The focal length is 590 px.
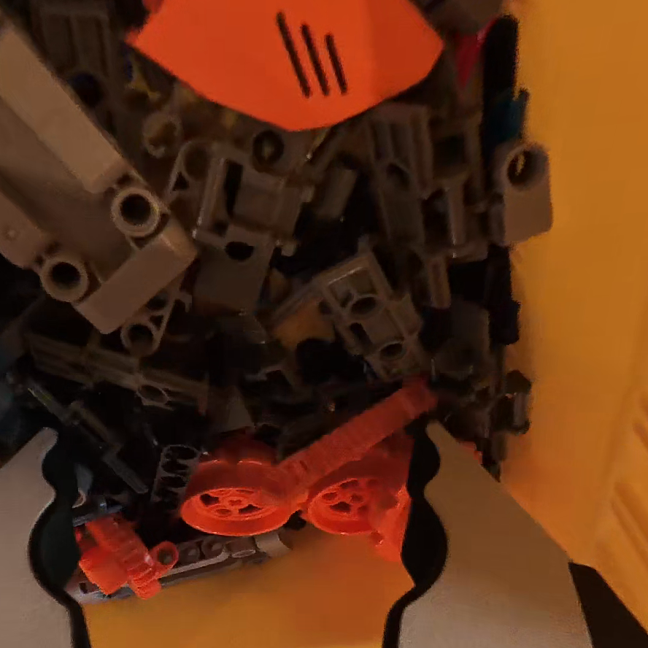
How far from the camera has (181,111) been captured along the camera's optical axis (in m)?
0.099

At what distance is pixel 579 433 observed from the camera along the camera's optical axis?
121 millimetres

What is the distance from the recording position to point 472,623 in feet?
0.245

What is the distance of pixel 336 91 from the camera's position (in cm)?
9.5

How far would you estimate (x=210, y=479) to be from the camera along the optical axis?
134 mm

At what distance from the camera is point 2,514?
0.290 feet

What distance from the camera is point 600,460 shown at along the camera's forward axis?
0.378ft

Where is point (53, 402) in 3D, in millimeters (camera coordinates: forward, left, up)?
(119, 58, -17)

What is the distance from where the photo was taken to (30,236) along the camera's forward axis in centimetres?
9.3

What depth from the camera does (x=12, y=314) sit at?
109mm
